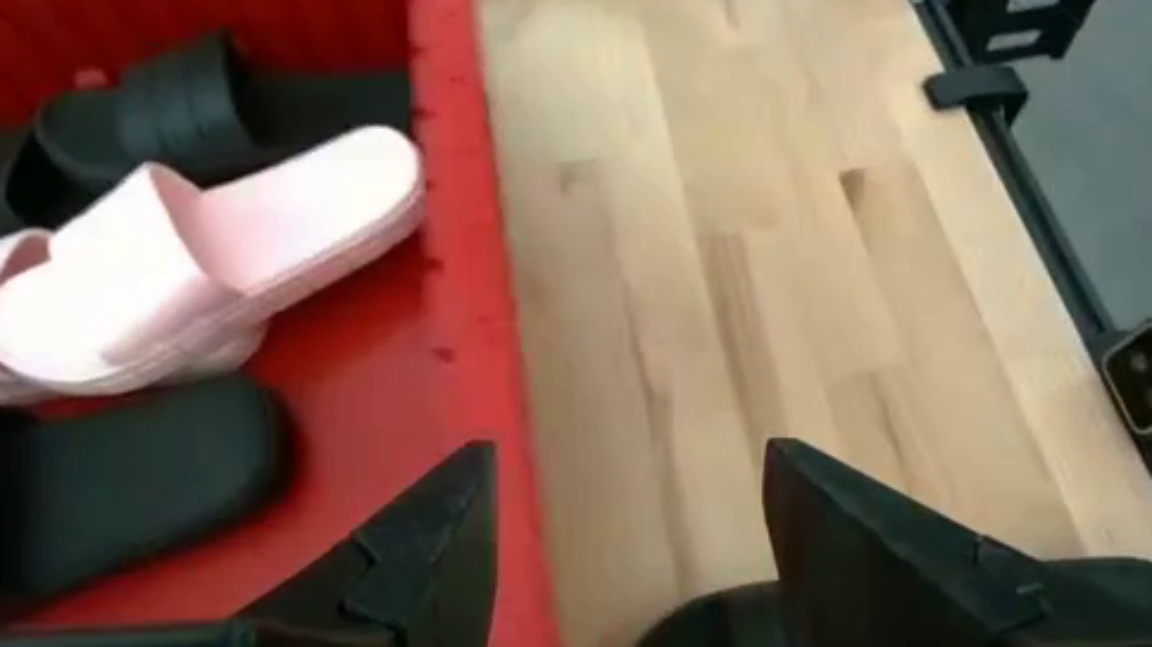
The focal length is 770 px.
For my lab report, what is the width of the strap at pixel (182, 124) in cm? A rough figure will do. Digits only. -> 7
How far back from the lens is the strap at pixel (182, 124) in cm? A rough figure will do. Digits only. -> 43
